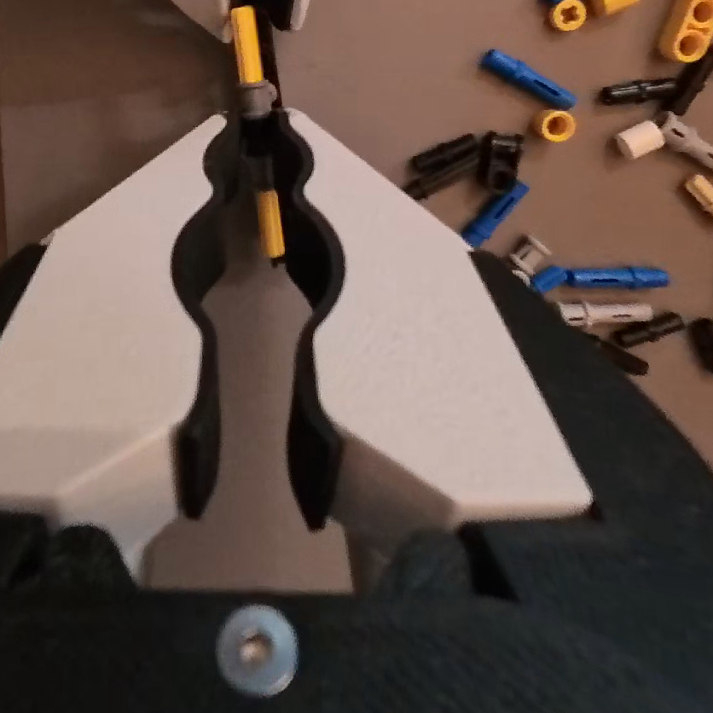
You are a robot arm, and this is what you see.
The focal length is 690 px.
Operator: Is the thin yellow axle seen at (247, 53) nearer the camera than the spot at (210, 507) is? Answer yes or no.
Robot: Yes.
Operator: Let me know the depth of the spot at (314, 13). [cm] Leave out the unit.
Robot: 15.5
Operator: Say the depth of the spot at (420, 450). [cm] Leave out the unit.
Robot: 7.4
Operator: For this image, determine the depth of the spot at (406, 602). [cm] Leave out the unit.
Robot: 6.1
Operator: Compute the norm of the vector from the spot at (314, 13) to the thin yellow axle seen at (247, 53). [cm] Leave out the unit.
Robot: 3.3
